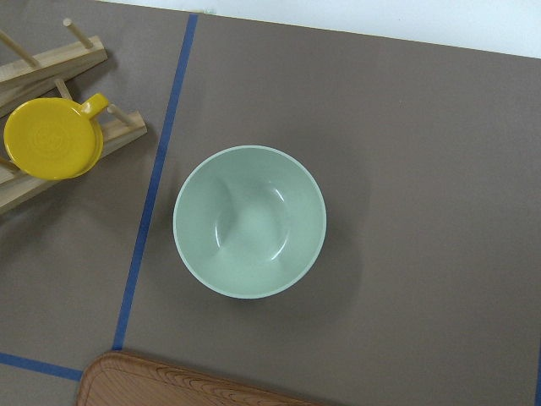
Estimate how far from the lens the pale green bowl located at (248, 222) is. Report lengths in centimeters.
39.0cm
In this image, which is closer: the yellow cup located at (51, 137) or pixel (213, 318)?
the yellow cup located at (51, 137)
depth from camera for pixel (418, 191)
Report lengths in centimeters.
39.2cm
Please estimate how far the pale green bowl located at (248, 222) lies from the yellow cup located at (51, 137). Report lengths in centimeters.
18.6cm
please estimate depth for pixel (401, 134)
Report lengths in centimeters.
40.3cm
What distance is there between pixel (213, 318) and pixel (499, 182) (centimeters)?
31.2cm
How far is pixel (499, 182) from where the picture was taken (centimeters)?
38.9cm
